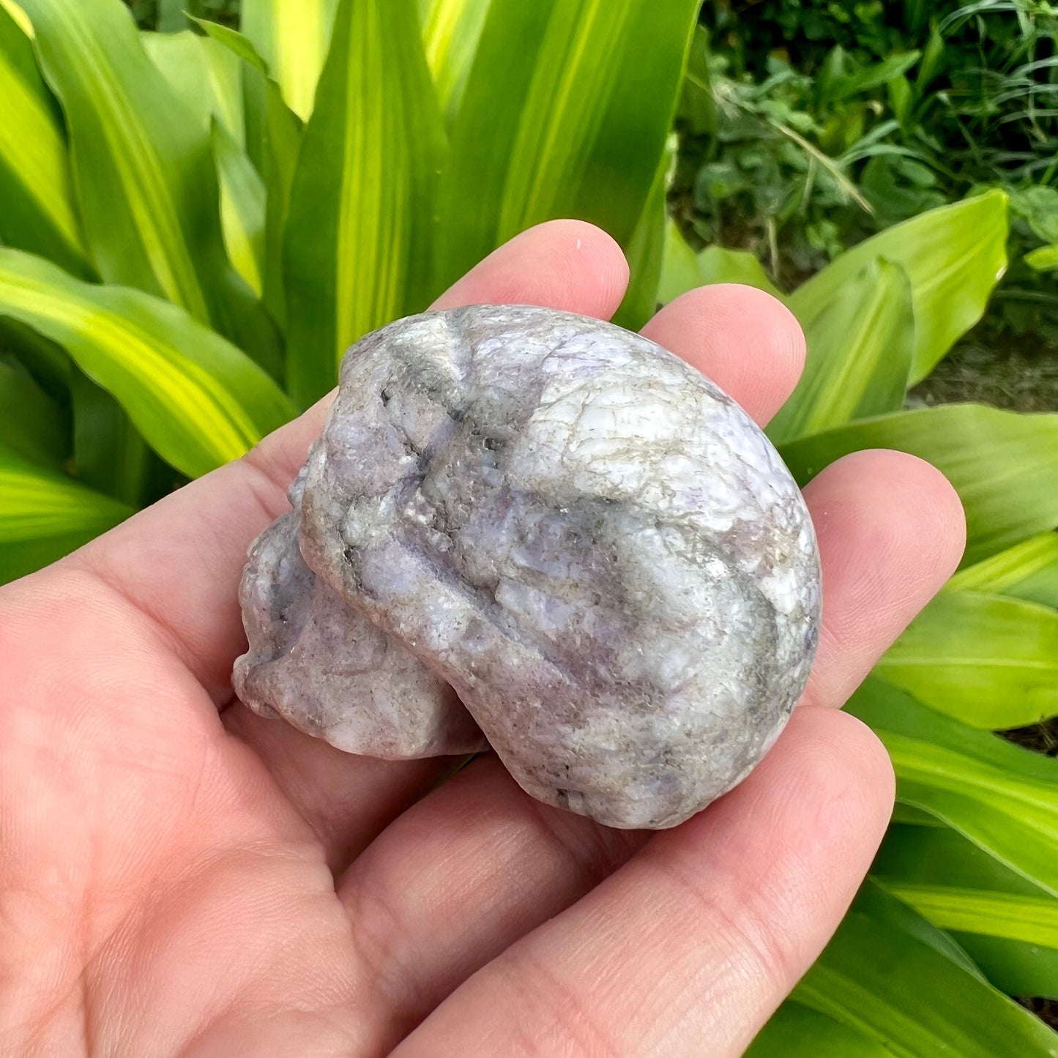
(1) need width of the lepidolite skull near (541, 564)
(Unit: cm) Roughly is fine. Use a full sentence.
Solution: The real width of the lepidolite skull near (541, 564) is roughly 4 centimetres.
